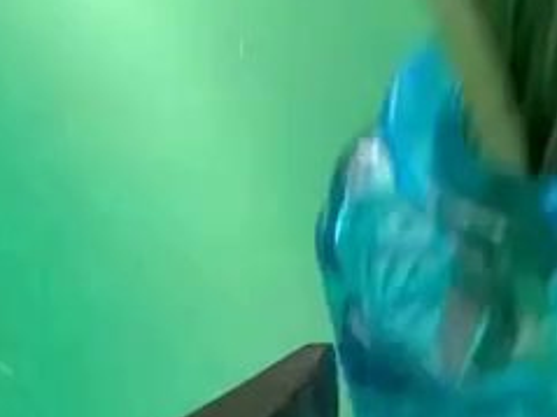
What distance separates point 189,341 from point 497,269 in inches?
5.94

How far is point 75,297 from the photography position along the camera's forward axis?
23.9cm

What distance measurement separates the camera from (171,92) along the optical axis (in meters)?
0.292

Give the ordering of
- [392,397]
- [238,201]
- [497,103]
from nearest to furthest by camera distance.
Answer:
[497,103], [392,397], [238,201]

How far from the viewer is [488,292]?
0.082 m

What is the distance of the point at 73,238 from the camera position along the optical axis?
0.253 metres

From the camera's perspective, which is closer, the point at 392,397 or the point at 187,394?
the point at 392,397

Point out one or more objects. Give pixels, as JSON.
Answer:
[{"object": "blue glass vase", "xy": [520, 387]}]

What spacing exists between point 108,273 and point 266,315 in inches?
2.02

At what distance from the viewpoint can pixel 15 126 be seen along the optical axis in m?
0.291

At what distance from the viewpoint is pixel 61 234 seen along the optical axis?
0.838ft

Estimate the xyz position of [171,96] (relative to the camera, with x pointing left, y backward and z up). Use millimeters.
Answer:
(36, -290, 40)

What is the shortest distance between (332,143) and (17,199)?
10.2 cm

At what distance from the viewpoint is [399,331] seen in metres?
0.088

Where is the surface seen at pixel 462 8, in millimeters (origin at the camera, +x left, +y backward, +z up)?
(-16, -66, 18)

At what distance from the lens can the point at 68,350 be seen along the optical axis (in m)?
0.226

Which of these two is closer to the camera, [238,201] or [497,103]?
[497,103]

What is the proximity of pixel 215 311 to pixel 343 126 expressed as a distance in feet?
0.267
